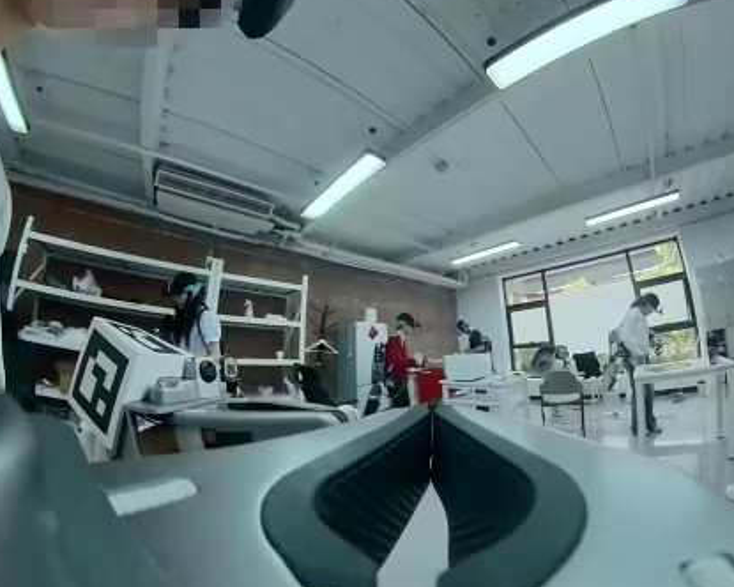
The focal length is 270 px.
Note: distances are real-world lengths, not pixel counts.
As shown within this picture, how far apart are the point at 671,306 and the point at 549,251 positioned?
96.84 inches

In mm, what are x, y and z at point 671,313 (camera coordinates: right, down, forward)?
(4898, 445, 2629)

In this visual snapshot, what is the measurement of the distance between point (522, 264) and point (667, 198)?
299.6 centimetres

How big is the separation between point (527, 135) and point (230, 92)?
250.0cm

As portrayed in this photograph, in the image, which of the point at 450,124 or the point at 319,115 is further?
the point at 319,115

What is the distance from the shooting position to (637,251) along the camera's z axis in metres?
3.100

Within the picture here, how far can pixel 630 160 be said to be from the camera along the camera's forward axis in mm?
1754

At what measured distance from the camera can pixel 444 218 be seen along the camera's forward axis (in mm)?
3525

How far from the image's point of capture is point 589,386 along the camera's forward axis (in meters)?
3.189

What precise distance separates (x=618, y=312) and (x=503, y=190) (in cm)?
322.5

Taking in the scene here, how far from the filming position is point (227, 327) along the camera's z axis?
10.993 ft

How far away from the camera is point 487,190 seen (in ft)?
9.065

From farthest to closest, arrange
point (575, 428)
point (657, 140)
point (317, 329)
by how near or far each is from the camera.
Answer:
point (317, 329), point (575, 428), point (657, 140)

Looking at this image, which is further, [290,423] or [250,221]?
[250,221]

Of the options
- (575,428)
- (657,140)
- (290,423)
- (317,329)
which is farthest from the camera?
(317,329)

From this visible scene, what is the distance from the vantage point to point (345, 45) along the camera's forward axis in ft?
4.438

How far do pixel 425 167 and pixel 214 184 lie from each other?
2.224 m

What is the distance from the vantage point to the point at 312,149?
2.383 m

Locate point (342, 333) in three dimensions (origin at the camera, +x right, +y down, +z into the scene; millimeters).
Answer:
(-361, 567, 3904)

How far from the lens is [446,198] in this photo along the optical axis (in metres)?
3.046

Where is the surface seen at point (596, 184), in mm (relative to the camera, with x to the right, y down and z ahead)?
(2571, -1262, 2185)

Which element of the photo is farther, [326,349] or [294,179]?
[326,349]

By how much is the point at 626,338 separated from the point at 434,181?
2689 millimetres
